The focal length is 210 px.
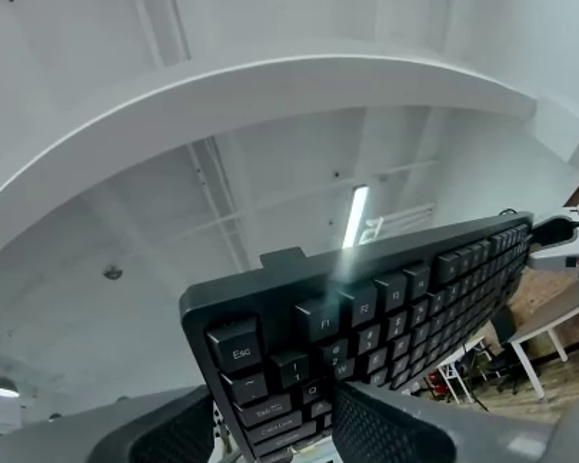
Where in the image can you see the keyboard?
(392, 309)

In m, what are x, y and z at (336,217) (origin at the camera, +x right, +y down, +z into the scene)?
(0.781, -0.235, 3.620)

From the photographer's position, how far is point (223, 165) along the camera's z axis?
231.9 cm

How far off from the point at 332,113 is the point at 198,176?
1.638 m

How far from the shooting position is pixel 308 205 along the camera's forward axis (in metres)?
3.210

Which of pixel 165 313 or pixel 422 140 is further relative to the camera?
pixel 165 313

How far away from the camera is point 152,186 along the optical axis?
2.172 meters

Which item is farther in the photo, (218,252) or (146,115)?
(218,252)

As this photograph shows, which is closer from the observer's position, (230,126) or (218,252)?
(230,126)

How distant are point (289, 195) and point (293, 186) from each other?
0.131 meters

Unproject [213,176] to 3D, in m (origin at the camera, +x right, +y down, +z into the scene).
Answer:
(-0.821, -0.624, 2.330)

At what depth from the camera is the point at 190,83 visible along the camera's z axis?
2.238 feet

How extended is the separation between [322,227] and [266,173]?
149.1cm

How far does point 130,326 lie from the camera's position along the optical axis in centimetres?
339.7

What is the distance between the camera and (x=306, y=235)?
366.2cm

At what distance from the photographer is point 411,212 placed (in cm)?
317.3

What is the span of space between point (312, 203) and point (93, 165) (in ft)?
9.082

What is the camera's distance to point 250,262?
361.9 cm
